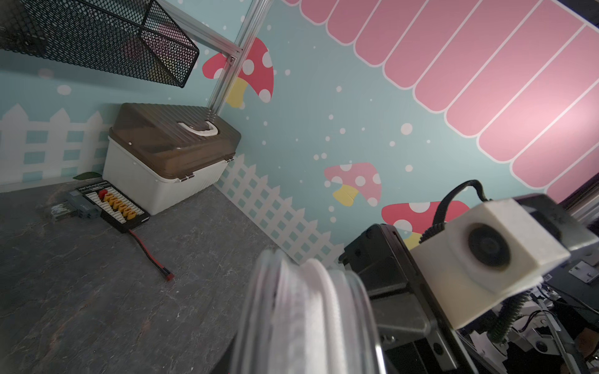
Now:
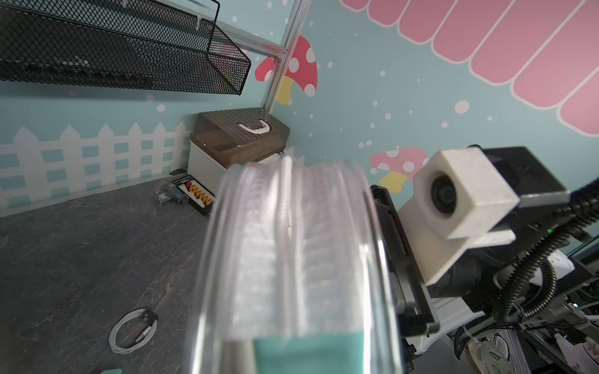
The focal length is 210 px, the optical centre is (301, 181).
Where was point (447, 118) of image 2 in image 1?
[394, 138]
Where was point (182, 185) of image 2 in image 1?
[92, 194]
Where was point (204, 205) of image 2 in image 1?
[125, 219]
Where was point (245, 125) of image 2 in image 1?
[187, 125]
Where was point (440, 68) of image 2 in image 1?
[390, 91]
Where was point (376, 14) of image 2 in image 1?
[334, 31]
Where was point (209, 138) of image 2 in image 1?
[137, 136]
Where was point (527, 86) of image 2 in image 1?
[456, 116]
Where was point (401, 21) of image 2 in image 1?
[357, 41]
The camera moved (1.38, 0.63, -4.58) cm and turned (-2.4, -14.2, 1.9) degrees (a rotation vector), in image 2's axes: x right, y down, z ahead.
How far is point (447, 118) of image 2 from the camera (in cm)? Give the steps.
Match in image 1: (394, 138)
Lens distortion: small
With the camera's turn undone = (394, 138) rotated by (2.4, 14.2, -1.9) degrees = (465, 116)
Disparity in x = 465 - 447 = 18 px
Pixels from centre = 465 - 301 = 164 px
Depth = (focal length * move right - pixels from centre * move ahead) / disparity = (210 * 1.38 - 164 * (-4.58)) / 18 = (289.8 - (-751.12)) / 18 = 1040.92 / 18 = 57.8 cm
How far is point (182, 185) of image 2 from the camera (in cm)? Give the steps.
Match in image 1: (92, 194)
Lens distortion: small
With the camera's turn undone = (92, 194) rotated by (2.4, 14.2, -1.9) degrees = (177, 189)
Disparity in x = 177 - 182 = -5 px, too small to triangulate
Estimated depth: about 64.0 cm
